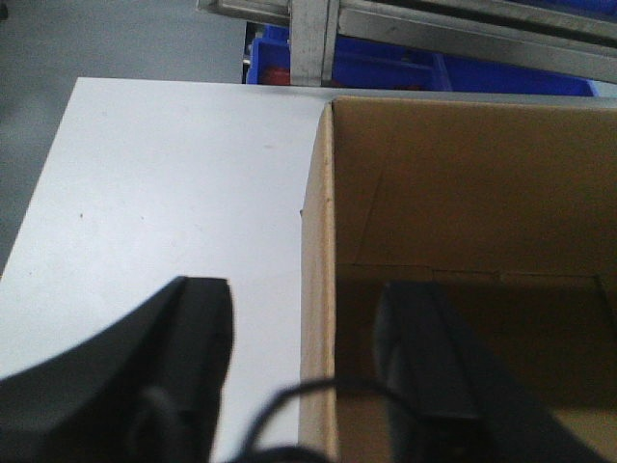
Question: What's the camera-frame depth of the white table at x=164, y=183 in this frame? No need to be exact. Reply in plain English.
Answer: 60 cm.

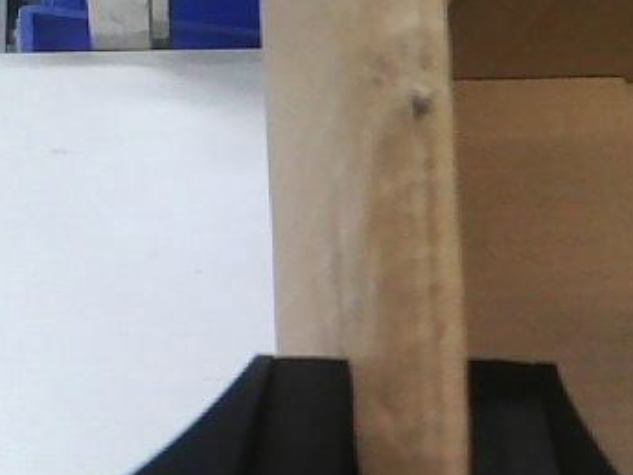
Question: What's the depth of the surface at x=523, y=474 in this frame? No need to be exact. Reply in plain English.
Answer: 9 cm.

